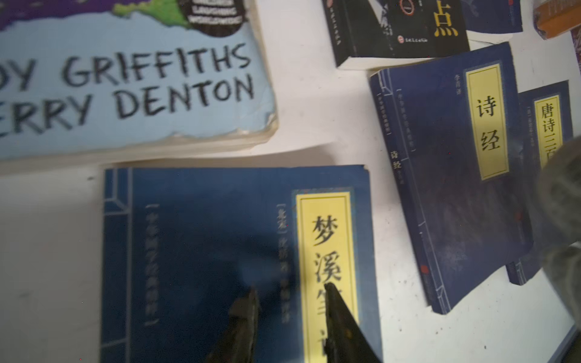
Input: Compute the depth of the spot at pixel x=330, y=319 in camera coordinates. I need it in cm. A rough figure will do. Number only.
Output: 8
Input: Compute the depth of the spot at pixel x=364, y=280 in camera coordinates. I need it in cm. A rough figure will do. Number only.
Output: 12
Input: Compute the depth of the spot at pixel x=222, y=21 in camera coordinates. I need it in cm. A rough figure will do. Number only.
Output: 9
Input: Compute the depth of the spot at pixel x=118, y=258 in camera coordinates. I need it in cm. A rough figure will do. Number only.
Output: 8
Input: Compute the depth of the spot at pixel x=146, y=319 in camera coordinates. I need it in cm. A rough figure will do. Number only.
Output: 8
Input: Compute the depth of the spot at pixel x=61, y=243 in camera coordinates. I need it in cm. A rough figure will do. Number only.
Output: 9
